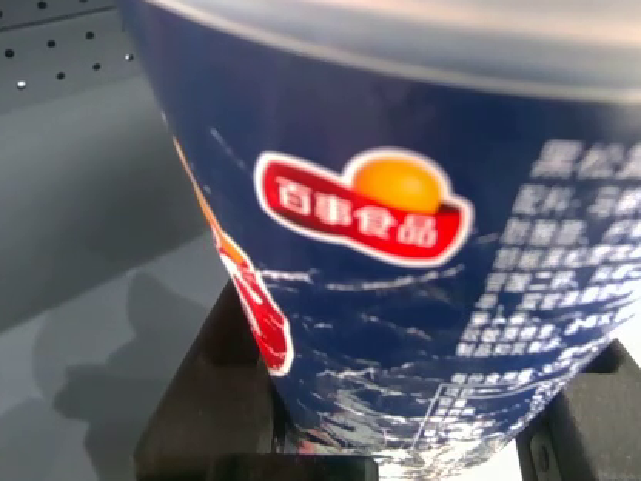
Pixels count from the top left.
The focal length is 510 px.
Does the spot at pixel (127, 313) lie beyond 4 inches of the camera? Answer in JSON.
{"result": true}
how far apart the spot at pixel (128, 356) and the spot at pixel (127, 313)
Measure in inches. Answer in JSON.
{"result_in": 0.9}
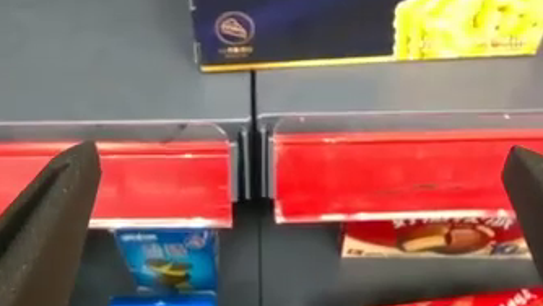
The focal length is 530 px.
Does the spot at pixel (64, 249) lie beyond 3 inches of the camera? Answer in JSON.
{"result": true}
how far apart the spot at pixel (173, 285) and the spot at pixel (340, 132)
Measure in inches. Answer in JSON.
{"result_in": 15.7}
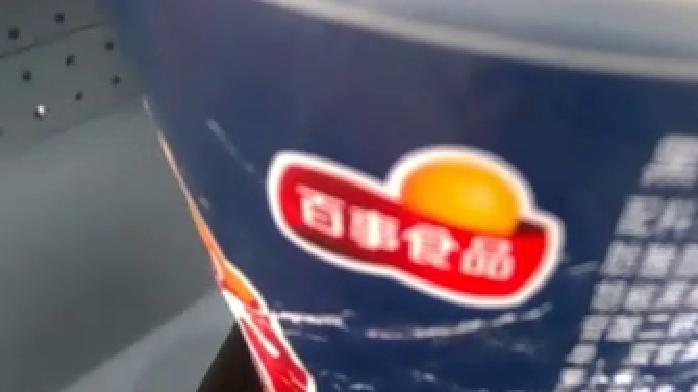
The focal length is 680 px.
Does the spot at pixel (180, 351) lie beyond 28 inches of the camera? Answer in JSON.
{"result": false}
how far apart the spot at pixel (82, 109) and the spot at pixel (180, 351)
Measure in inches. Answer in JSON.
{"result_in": 7.2}
